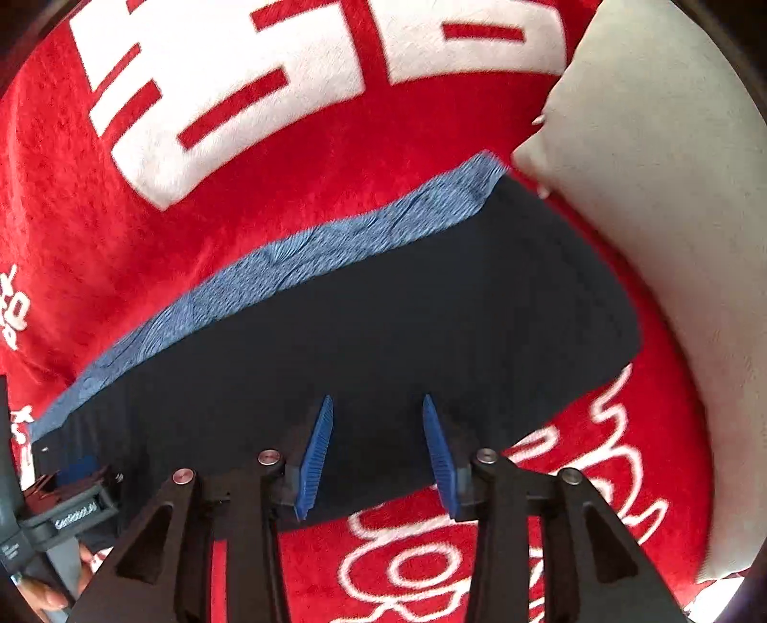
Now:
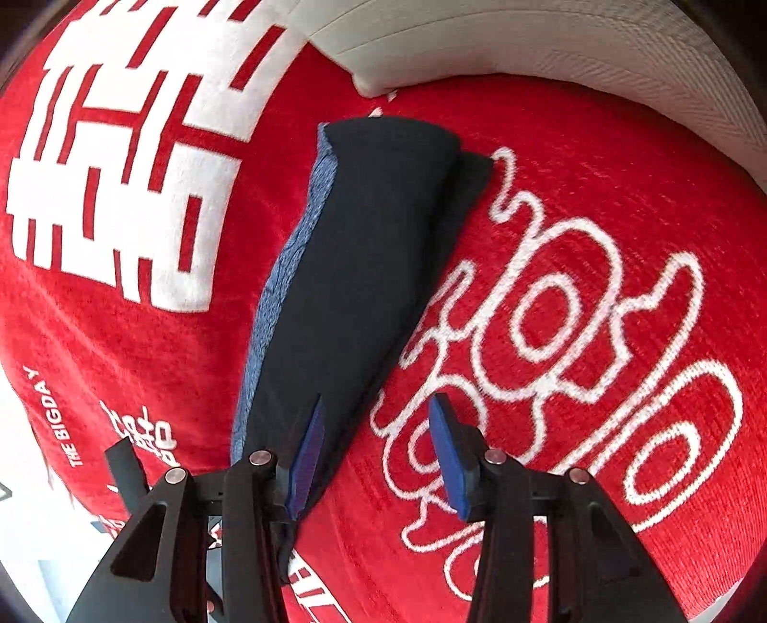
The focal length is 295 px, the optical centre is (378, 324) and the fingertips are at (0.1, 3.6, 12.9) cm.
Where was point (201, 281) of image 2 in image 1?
[188, 171]
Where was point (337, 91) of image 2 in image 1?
[495, 133]
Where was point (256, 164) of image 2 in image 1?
[370, 110]
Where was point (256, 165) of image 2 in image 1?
[369, 111]
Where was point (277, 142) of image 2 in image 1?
[409, 113]
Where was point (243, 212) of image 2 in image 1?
[304, 140]
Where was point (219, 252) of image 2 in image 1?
[238, 157]
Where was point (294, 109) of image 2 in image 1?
[455, 104]
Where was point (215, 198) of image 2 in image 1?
[299, 97]
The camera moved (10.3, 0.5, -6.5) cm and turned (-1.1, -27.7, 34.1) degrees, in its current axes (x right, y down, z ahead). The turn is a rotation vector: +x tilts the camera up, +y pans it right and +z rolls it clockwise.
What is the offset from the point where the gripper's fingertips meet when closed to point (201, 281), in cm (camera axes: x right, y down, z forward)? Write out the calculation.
In image 1: (188, 171)
Lens distortion: too large to triangulate
Estimated depth ~ 27.7 cm
Right of the camera ~ -19.4 cm
Down from the camera ~ -4.8 cm
Offset = (right, down, depth) - fingertips = (-19.4, -4.8, 27.7) - (0.1, 3.6, 12.9) = (-19.5, -8.4, 14.8) cm
Between the fingers? no
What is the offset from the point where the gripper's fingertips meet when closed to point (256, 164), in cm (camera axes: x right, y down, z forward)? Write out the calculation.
In image 1: (370, 110)
Lens distortion: large, but it mostly cancels out here
Without the rotation = (370, 110) rotated by (1.1, 27.7, -34.1) degrees = (384, 102)
Parallax in x = 384 - 256 = 128 px
Pixels from centre = 384 - 378 = 6 px
Depth = (focal length * move right - pixels from centre * move ahead) / parallax = (295 * 10.3 - 6 * (-6.5)) / 128 = (3038.5 - (-39)) / 128 = 3077.5 / 128 = 24.0 cm
Right of the camera ~ -12.0 cm
Down from the camera ~ -15.7 cm
Offset = (right, down, depth) - fingertips = (-12.0, -15.7, 24.0) - (0.1, 3.6, 12.9) = (-12.1, -19.3, 11.1) cm
Between the fingers? no
